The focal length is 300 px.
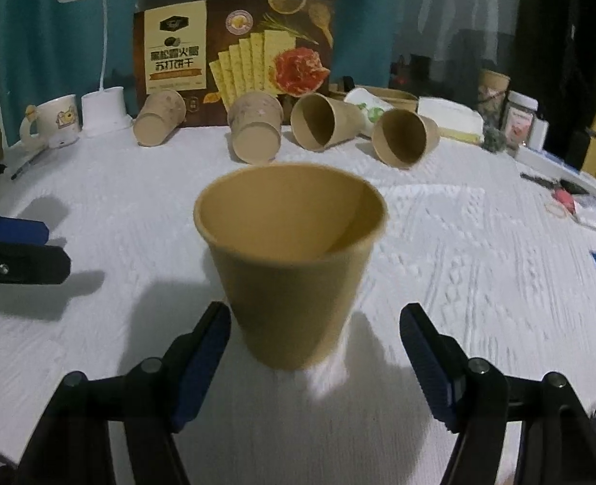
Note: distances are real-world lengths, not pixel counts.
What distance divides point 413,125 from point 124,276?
1.105 ft

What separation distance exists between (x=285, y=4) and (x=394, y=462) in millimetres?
516

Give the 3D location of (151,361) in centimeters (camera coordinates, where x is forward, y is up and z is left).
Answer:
(7.9, -3.8, 4.6)

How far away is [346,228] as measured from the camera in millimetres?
133

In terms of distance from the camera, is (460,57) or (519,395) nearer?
(519,395)

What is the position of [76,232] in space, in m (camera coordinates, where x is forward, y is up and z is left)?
(0.213, 0.006, 0.204)

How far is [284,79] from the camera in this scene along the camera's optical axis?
0.413 meters

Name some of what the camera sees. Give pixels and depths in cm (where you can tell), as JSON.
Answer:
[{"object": "brown paper cup", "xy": [292, 262]}, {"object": "table", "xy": [476, 272], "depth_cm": 19.3}, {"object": "white desk lamp", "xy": [106, 111], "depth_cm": 44.1}, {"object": "upright cracker box", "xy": [237, 51], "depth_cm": 38.0}, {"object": "mug", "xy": [55, 120]}]

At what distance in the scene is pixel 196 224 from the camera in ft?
0.307

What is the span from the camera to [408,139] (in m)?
0.335

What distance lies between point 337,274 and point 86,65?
27.13 inches

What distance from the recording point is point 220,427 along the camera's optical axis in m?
0.111

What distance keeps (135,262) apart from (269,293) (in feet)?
0.487

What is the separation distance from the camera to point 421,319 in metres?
0.094

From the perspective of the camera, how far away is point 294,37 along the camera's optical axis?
0.370 m

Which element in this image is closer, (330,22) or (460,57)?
(330,22)

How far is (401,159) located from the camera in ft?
1.113

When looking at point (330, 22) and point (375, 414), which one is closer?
point (375, 414)
